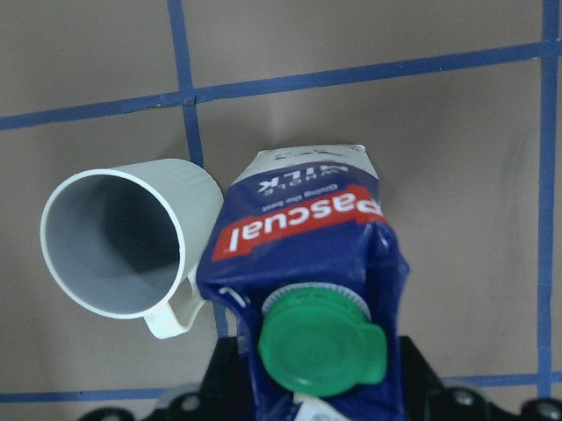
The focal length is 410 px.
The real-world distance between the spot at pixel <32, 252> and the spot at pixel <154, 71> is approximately 18 cm.
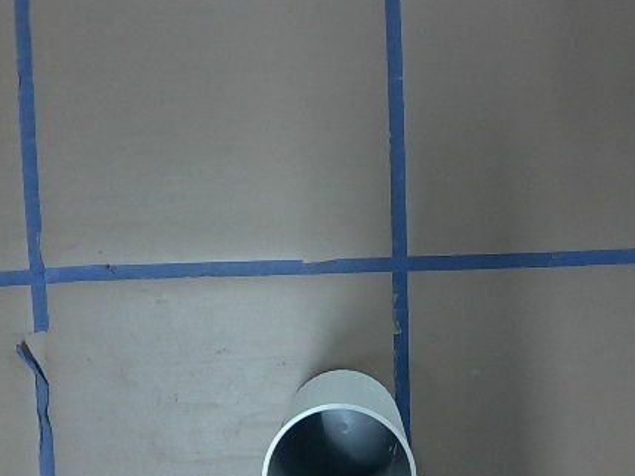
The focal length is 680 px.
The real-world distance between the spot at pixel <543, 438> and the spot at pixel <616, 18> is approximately 28 cm.
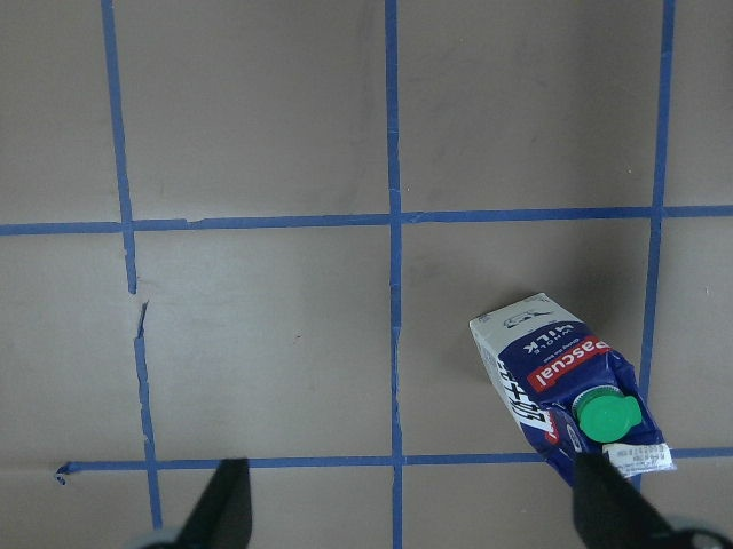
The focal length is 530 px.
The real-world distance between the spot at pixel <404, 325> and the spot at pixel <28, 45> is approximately 41 cm.
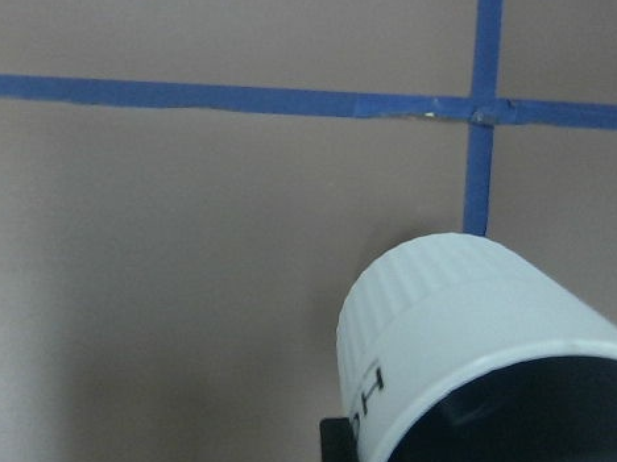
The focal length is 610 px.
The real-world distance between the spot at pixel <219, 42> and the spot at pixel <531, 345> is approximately 16 cm.
